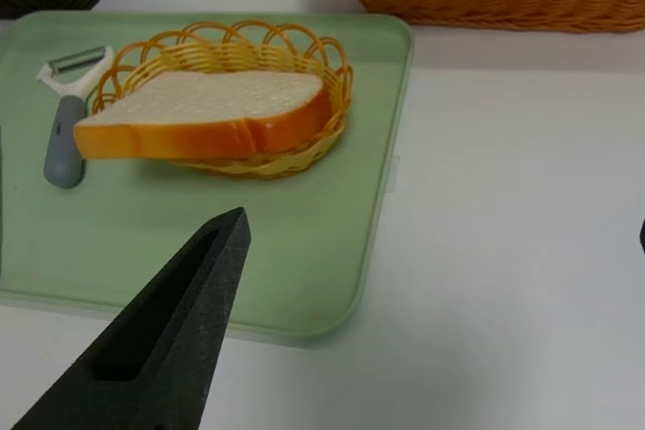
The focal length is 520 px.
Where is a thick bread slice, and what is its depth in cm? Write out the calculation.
Location: (234, 114)
Opposite edges: (93, 115), (330, 115)
Size in pixels = 330 - 93 = 237 px
Physical size ≈ 13.7 cm
Distance from the camera = focal length × physical size / size in pixels = 520 × 13.7 / 237 = 30.1 cm
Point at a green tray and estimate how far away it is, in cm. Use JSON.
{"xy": [94, 236], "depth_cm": 36.1}
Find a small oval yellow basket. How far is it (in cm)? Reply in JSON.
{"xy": [294, 55], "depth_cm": 35.8}
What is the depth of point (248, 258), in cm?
33.8
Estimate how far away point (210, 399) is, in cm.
30.1
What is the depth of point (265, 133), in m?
0.281
